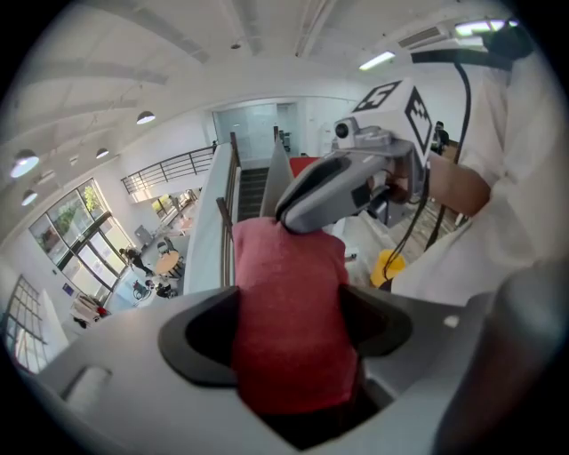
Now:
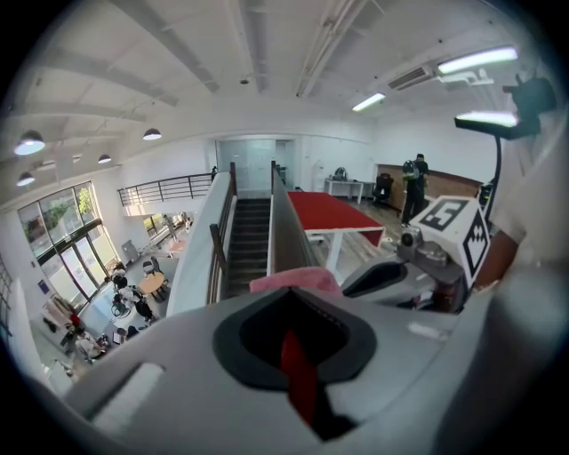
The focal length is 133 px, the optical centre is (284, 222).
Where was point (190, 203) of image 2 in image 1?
[195, 179]
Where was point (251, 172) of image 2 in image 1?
[253, 141]
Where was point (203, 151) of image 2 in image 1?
[200, 125]
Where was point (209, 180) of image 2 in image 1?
[210, 154]
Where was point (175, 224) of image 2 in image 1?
[182, 203]
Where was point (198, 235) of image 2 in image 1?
[206, 210]
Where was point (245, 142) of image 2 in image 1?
[244, 110]
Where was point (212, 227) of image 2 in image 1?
[219, 200]
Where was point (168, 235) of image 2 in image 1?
[177, 214]
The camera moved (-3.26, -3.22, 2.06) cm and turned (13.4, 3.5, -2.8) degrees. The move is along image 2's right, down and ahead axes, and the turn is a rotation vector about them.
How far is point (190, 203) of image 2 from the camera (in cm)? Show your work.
Same point in image 1: (195, 179)
Lens distortion: too large to triangulate
Depth ≈ 371.1 cm
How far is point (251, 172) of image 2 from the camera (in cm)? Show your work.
Same point in image 1: (253, 141)
Lens distortion: too large to triangulate
Depth ≈ 487.9 cm
